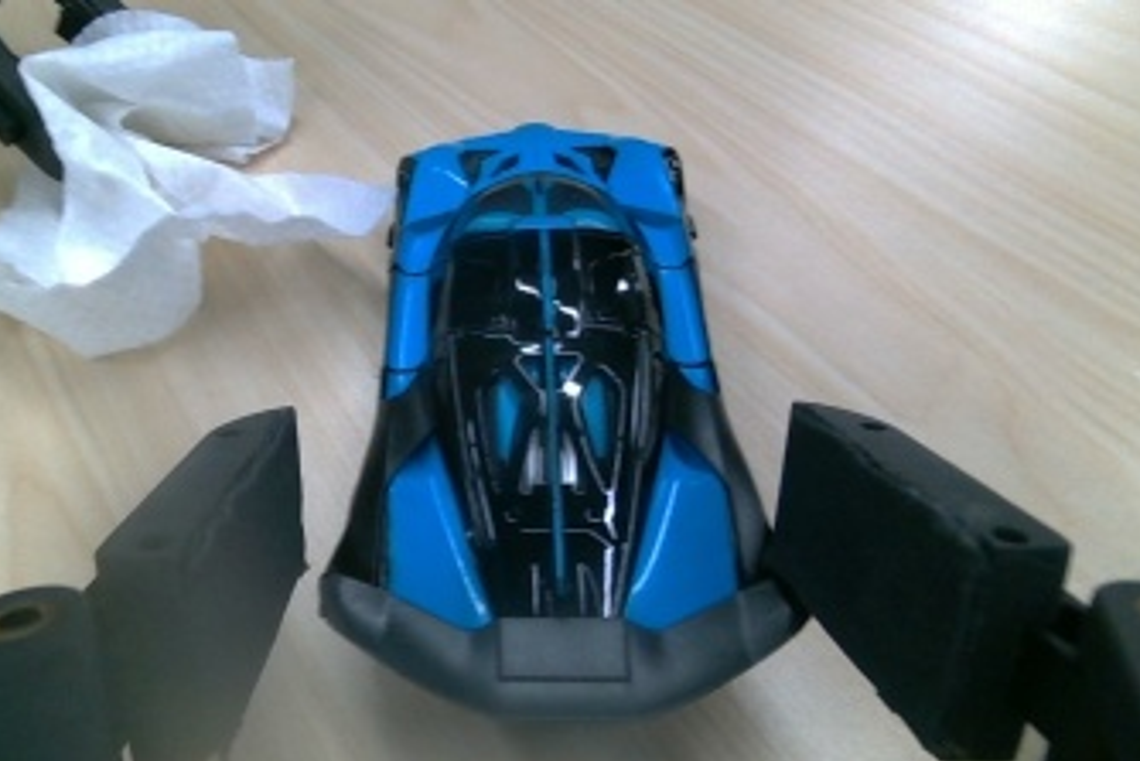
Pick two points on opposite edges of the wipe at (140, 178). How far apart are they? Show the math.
Real span ≈ 7.0 cm
Opposite edges: (71, 45), (200, 293)
Apparent span = √((200 - 71)² + (293 - 45)²) = 280 px
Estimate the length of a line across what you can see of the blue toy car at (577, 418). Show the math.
Real span ≈ 6.3 cm
Opposite edges: (362, 476), (715, 382)
Apparent span = √((715 - 362)² + (476 - 382)²) = 365 px
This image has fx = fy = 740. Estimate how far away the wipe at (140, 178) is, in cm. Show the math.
Distance = focal length · real span / apparent span = 740 · 7.0 / 280 = 18.5 cm
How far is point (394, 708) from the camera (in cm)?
12.8
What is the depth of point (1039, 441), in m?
0.15
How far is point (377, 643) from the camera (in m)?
0.10
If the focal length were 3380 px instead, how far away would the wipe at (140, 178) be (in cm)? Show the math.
Distance = focal length · real span / apparent span = 3380 · 7.0 / 280 = 84.5 cm
